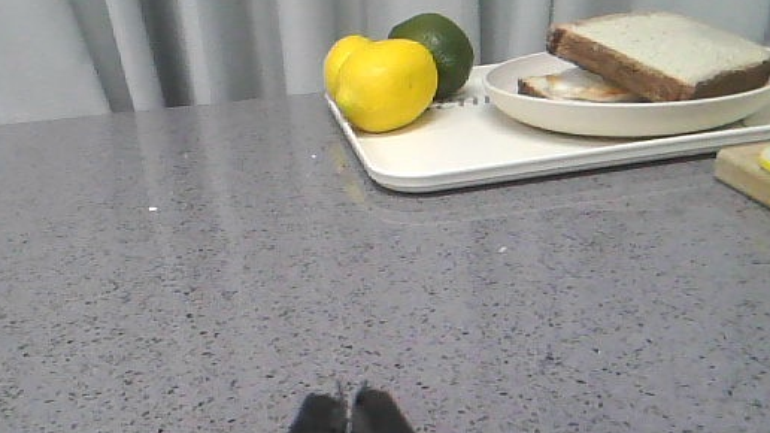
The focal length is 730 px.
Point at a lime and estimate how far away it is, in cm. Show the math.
Pixel: (434, 30)
Edge pixels: (413, 17), (464, 83)
Size in the image = sqrt((464 - 413)^2 + (83 - 17)^2) = 83 px
Actual size: about 6.9 cm
Distance = focal length * actual size / size in the image = 730 * 6.9 / 83 = 60.7 cm
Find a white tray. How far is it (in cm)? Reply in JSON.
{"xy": [464, 142], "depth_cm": 50.0}
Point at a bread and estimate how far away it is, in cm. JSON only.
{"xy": [663, 55], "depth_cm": 47.1}
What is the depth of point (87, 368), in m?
0.284
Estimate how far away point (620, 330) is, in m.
0.274
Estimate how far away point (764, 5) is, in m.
0.733
